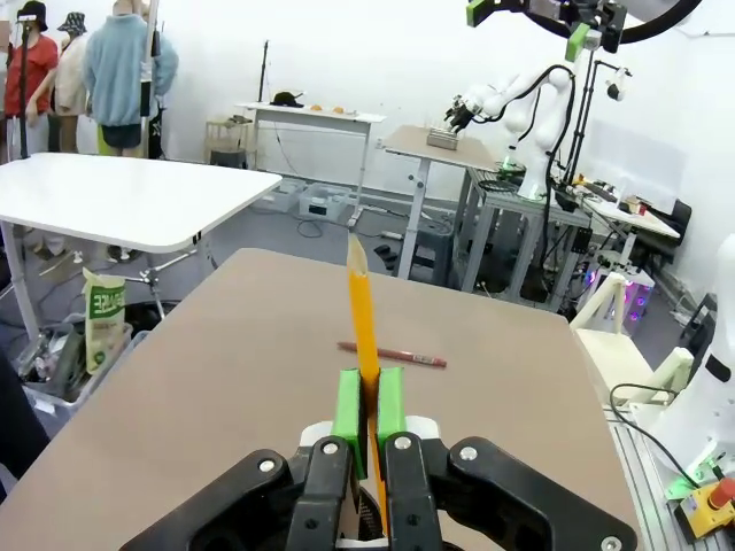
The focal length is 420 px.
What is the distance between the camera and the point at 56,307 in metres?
1.864

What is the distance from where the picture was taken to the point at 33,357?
121.8 centimetres

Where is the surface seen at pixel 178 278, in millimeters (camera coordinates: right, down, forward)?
(-1133, -29, 2308)

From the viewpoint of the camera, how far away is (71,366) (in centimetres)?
127.3

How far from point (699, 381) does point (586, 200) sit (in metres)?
1.977

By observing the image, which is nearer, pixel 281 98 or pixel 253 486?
pixel 253 486

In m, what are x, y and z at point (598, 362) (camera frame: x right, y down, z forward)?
(0.586, 0.201, 0.937)

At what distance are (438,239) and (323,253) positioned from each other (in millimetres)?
924

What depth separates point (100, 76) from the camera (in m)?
1.802

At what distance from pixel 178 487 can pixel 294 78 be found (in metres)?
4.070

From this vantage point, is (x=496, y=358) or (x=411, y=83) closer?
(x=496, y=358)

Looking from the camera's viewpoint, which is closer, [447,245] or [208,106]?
[447,245]

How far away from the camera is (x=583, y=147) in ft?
7.639

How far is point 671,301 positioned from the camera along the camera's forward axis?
3205 mm

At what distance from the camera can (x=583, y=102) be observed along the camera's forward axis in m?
2.262

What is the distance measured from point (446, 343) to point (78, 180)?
1109 millimetres

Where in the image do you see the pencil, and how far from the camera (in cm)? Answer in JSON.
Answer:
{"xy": [363, 315], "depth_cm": 13.7}

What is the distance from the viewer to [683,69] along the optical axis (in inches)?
110.39
